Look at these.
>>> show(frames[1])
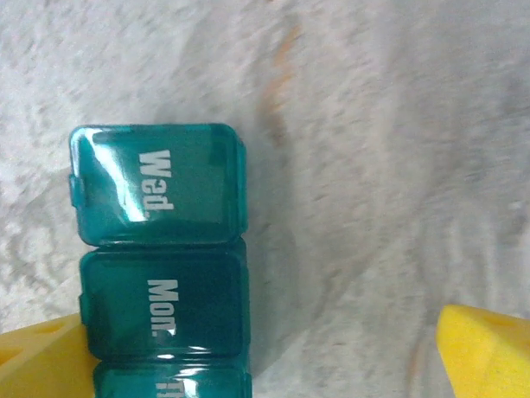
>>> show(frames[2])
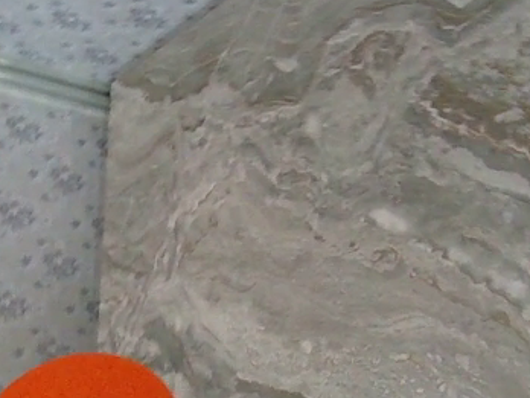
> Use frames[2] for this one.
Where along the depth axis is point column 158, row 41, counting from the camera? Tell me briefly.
Looks like 709 mm.
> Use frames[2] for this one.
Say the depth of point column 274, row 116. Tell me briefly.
522 mm from the camera.
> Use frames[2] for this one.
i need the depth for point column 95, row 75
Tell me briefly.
That's 797 mm.
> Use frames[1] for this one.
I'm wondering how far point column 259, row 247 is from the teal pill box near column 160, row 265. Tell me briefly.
My estimate is 31 mm.
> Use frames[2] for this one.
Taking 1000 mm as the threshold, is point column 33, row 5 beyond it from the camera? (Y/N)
N
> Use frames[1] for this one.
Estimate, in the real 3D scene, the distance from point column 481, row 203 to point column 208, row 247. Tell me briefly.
~81 mm
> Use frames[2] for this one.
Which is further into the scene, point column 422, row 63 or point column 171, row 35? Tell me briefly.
Point column 171, row 35 is the more distant one.
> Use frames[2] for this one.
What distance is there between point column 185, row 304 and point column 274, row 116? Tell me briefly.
My estimate is 201 mm.
